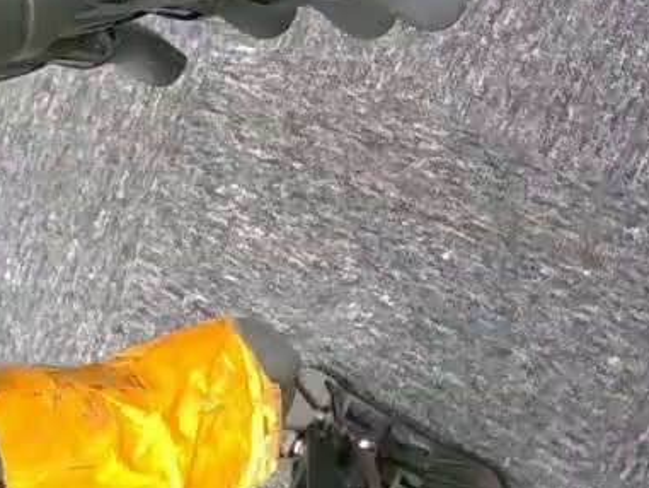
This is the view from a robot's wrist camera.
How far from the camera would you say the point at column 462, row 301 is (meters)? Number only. 0.64
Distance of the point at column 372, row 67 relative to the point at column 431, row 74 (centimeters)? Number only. 6
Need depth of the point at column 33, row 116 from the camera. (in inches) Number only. 34
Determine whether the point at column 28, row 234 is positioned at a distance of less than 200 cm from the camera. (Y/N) Y.
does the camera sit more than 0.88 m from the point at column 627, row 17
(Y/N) N.
